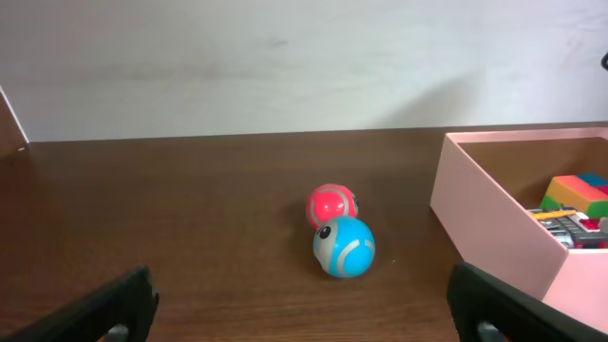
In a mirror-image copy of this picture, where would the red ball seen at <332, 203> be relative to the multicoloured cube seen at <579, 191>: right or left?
right
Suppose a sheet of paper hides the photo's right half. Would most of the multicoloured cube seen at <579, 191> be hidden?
yes
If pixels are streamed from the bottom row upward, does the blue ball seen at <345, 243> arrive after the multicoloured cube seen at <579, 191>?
no
